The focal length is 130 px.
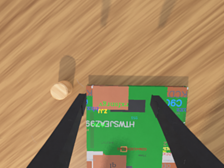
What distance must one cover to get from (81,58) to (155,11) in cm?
12.2

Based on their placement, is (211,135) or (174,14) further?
(211,135)

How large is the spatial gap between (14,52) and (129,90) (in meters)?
0.178

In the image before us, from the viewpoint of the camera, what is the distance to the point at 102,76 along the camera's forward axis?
0.638ft

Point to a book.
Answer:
(129,130)

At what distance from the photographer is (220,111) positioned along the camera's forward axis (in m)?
0.206

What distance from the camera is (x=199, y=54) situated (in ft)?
0.629

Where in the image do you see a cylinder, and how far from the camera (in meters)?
[61, 90], 0.171 meters

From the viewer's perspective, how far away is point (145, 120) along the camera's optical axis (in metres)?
0.196

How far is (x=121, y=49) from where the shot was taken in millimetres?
189

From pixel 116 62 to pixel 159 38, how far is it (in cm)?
7.0

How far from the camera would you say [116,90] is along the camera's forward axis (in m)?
0.188

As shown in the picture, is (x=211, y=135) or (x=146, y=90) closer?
(x=146, y=90)

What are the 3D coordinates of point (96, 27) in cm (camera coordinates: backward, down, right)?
(-18.3, -8.0, -2.2)

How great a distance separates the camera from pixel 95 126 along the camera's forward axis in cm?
19.7

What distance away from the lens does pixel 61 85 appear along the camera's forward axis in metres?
0.170

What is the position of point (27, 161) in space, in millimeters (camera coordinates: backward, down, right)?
(-215, 128, -139)

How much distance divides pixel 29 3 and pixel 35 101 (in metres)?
0.141
